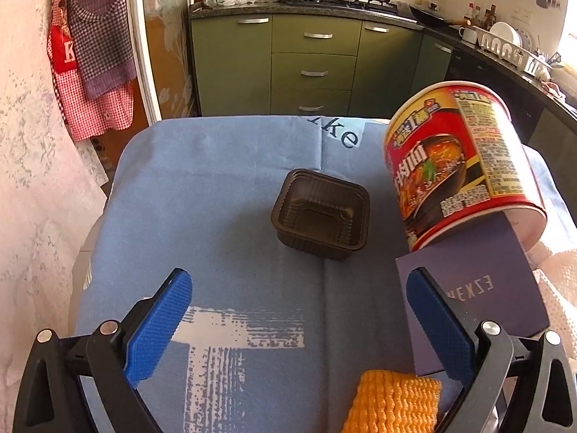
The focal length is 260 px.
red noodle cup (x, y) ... (464,161)
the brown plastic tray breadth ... 7.2 cm
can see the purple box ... yes
